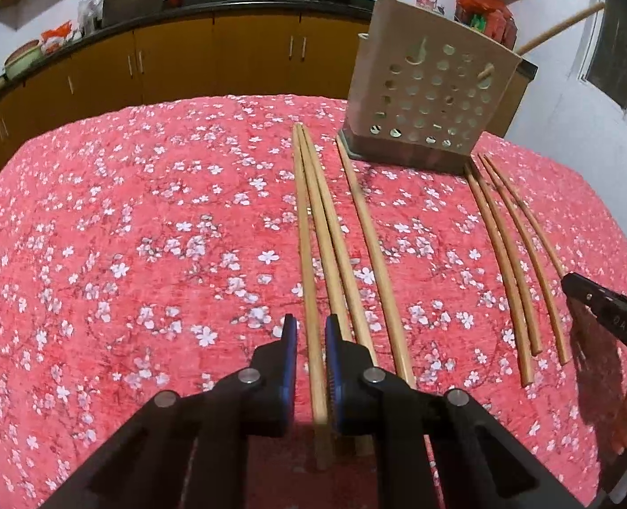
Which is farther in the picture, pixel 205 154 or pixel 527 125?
pixel 527 125

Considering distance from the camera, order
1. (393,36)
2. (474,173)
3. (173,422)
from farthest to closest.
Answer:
(474,173) > (393,36) > (173,422)

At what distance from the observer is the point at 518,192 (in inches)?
10.10

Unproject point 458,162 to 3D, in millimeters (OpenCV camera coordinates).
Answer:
(145, -93, 237)

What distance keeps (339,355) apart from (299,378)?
43mm

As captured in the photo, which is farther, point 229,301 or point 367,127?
point 367,127

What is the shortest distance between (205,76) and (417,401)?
1383 millimetres

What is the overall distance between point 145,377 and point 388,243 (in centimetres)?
16.0

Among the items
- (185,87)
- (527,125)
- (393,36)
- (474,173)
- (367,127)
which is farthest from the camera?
(527,125)

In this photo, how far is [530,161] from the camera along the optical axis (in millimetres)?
345

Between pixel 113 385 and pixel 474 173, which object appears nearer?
pixel 113 385

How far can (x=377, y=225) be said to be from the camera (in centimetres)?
18.1

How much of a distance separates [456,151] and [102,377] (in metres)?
0.320

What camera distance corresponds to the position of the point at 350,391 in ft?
0.224

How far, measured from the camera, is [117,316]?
0.383 feet

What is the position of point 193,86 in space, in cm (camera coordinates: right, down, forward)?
(-56.8, -79.6, 102.8)

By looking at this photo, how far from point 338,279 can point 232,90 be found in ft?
4.280

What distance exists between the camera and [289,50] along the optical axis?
99.2 centimetres

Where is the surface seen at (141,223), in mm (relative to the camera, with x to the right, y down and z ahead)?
(-115, -21, 157)

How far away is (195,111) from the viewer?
261 mm

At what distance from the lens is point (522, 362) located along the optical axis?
124 mm

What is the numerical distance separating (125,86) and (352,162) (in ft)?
4.485

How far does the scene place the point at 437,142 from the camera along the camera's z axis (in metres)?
0.217
